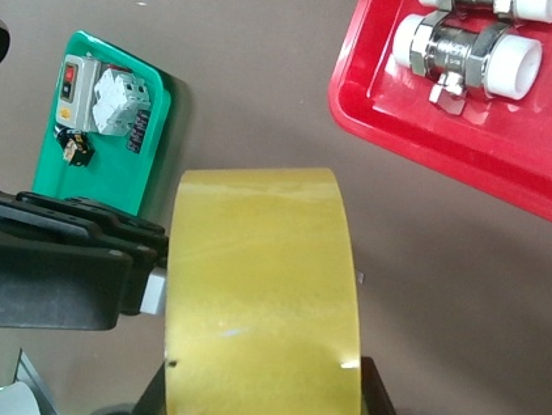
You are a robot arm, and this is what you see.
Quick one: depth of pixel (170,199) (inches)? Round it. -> 25 inches.
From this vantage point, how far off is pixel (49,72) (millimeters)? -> 861 millimeters.
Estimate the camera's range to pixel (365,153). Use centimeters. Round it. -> 45 centimeters.
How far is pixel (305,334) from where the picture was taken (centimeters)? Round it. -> 13 centimeters.
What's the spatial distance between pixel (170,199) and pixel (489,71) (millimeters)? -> 420 millimeters.
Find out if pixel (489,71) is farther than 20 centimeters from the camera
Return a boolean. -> True
